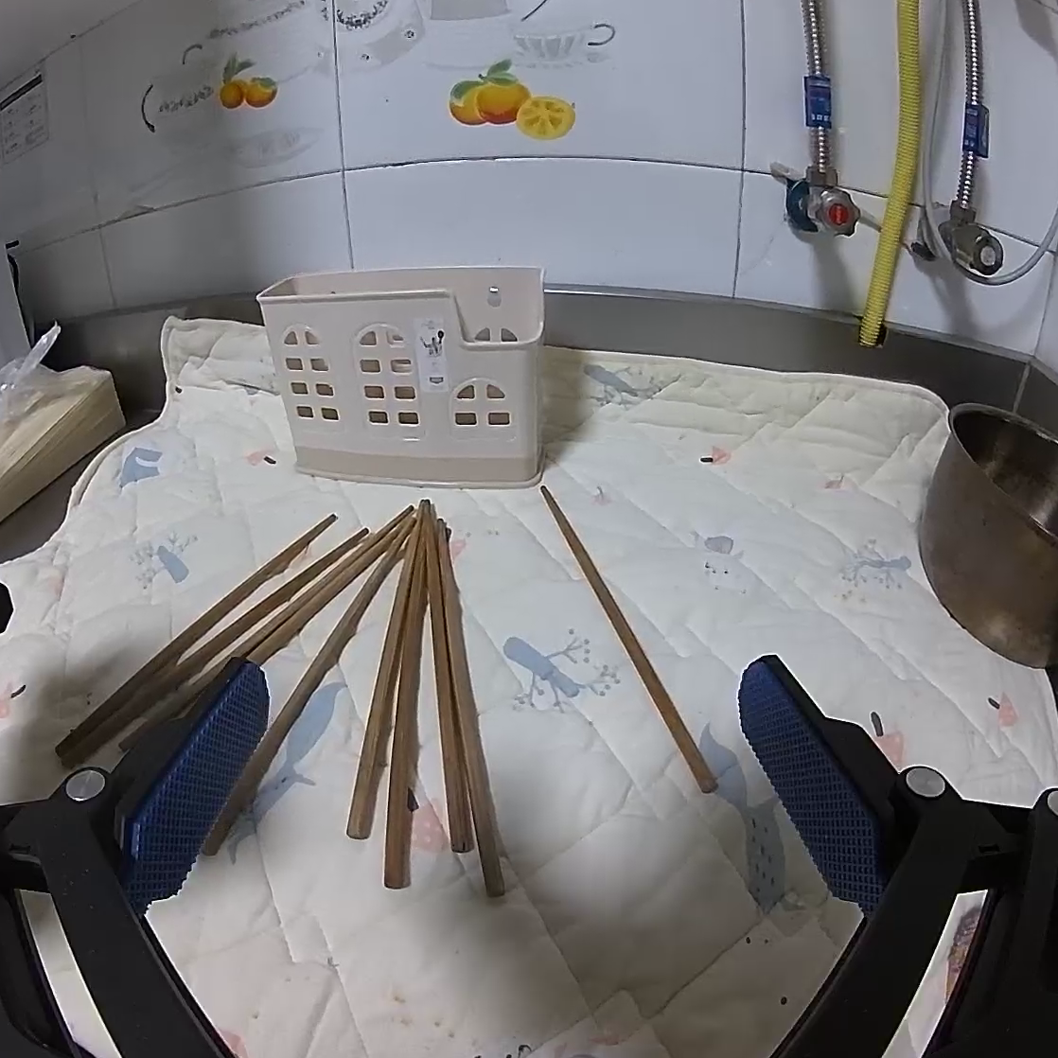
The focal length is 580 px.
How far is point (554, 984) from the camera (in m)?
0.148
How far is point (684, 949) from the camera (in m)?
0.154
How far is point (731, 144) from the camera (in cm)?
36.0
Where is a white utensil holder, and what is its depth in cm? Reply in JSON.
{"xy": [407, 374], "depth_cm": 36.8}
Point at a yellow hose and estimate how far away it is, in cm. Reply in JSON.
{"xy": [870, 326], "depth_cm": 39.0}
